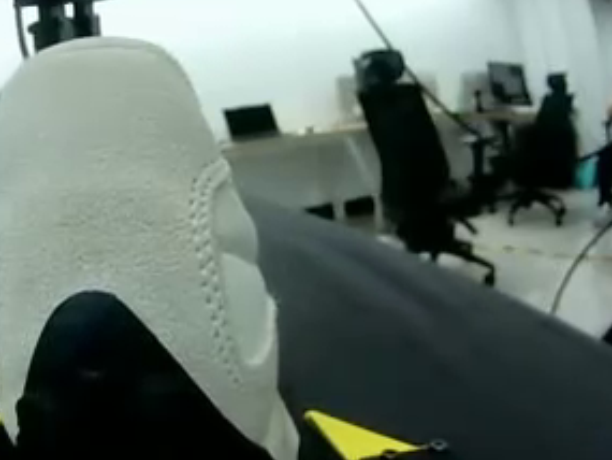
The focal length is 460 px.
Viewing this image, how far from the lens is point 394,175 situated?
207.0 centimetres

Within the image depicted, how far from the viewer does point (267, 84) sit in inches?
127.94

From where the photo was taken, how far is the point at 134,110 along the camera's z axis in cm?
7.4

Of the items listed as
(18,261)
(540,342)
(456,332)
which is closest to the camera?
(18,261)

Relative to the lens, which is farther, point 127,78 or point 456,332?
point 456,332

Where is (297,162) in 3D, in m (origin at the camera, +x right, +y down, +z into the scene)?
(-0.053, -0.502, 3.400)

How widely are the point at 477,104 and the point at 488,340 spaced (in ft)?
14.17

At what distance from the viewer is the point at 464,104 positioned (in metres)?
4.04

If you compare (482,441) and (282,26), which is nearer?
(482,441)

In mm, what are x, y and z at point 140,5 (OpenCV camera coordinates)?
(-1064, -1631, 2810)

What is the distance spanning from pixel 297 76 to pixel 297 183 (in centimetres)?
81.8

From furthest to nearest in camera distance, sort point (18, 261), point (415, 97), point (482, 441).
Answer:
point (415, 97)
point (482, 441)
point (18, 261)

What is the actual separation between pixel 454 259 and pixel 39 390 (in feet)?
8.24

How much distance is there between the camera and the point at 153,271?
7.1 cm

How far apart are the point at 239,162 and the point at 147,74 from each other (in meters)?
3.18

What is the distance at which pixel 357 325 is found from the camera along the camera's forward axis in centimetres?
22.2

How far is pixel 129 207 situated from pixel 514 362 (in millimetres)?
168

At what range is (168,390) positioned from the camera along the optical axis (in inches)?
2.70

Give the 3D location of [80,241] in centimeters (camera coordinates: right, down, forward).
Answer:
(-3.6, 0.2, 6.7)

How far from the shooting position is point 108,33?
2753 mm

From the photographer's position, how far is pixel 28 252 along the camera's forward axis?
6.6 centimetres

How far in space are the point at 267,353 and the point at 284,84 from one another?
3398mm

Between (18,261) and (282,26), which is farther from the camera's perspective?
(282,26)
